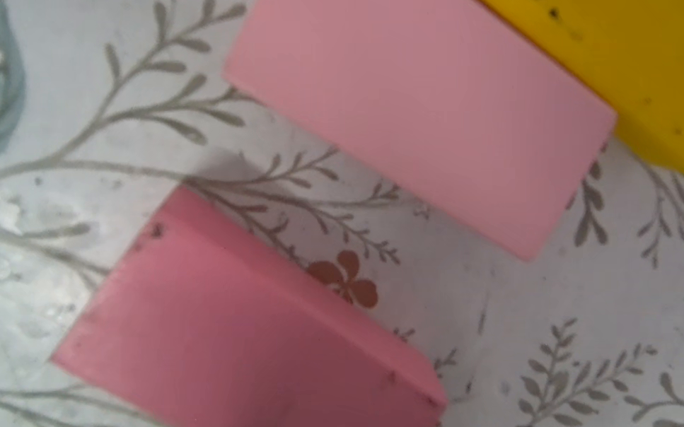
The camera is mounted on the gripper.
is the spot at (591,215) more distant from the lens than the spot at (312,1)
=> Yes
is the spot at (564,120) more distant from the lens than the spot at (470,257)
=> No
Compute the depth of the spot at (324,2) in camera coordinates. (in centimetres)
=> Around 6.7 centimetres
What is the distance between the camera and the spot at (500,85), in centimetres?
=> Around 7.3 centimetres
